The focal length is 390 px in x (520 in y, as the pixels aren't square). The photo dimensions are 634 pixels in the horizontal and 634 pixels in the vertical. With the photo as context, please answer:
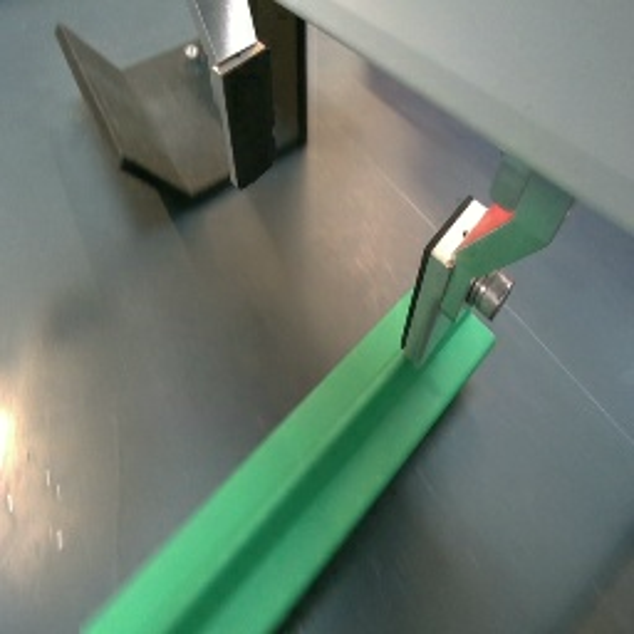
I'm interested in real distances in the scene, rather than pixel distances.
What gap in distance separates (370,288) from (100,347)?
126 millimetres

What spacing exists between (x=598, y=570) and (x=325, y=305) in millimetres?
125

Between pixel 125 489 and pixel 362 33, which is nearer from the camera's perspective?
pixel 362 33

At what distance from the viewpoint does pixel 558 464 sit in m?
0.147

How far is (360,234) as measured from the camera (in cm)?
20.3

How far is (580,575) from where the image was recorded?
13.0 cm

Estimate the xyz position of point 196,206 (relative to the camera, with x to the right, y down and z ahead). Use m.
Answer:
(-0.062, -0.046, 0.213)

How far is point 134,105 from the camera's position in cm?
23.7

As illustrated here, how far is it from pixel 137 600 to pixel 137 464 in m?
0.046

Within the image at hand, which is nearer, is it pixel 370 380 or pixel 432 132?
pixel 370 380

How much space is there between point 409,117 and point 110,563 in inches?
9.45

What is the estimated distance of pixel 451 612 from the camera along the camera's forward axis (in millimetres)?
126

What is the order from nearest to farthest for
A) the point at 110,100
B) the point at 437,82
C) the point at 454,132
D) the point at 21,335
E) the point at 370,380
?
the point at 437,82 < the point at 370,380 < the point at 21,335 < the point at 110,100 < the point at 454,132

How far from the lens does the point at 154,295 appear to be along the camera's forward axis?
186 millimetres

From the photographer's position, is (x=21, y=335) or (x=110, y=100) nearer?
(x=21, y=335)

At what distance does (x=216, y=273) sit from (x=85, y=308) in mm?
63

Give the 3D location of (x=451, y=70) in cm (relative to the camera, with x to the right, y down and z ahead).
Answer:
(2.4, -3.2, 6.6)

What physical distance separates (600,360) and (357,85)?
7.54 inches

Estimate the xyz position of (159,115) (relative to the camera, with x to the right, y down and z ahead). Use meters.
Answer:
(-0.094, -0.095, 0.240)

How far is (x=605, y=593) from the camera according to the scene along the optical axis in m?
0.121

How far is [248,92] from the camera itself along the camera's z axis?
0.152m

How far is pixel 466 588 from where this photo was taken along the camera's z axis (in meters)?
0.129

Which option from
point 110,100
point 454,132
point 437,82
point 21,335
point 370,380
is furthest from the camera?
point 454,132
